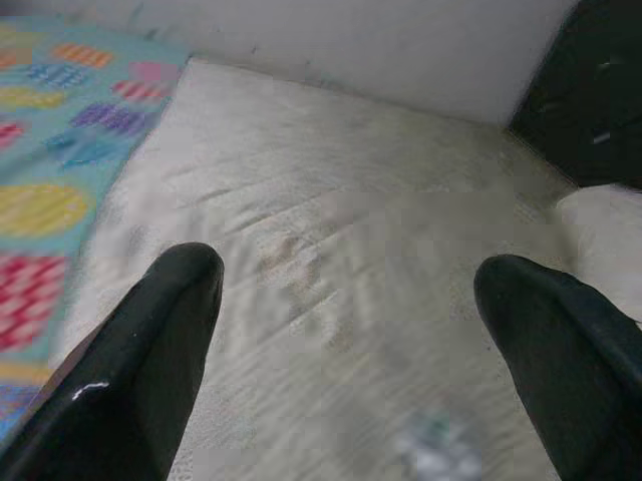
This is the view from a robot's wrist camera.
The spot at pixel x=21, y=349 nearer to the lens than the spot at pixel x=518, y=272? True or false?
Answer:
False
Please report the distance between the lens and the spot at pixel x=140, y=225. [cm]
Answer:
Approximately 61.6cm
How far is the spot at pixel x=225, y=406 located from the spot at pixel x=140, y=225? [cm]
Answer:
Approximately 32.2cm
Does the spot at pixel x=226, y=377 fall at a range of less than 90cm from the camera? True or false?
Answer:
True
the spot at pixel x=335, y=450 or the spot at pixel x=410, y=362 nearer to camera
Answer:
The spot at pixel x=335, y=450
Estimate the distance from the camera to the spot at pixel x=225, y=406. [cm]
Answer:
Approximately 42.7cm
